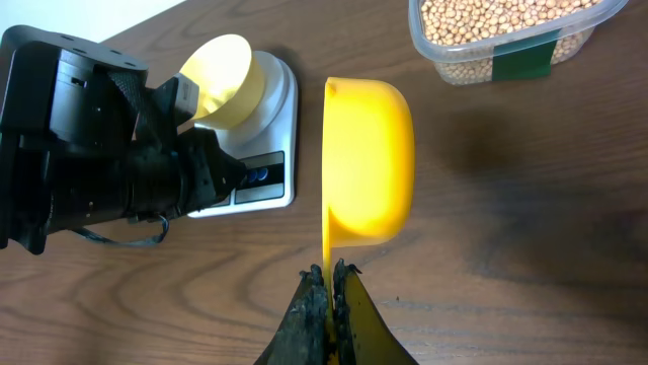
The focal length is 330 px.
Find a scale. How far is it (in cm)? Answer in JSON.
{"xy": [257, 142], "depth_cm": 39.4}
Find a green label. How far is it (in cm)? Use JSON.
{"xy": [524, 64], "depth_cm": 28.9}
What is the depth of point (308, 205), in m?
0.36
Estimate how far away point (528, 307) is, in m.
0.24
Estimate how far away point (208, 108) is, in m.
0.41
